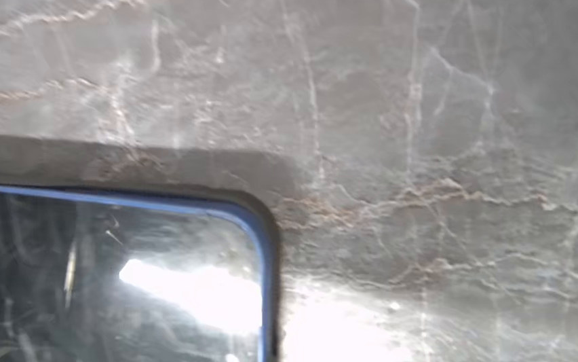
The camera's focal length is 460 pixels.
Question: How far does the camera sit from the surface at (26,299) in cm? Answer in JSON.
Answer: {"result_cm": 13.2}

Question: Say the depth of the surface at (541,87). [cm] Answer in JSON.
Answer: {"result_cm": 11.0}

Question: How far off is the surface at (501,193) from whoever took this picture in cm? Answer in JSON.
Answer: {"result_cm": 11.6}

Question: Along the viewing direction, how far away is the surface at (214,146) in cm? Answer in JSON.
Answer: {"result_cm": 12.4}

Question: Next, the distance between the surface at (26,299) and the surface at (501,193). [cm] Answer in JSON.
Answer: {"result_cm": 13.5}

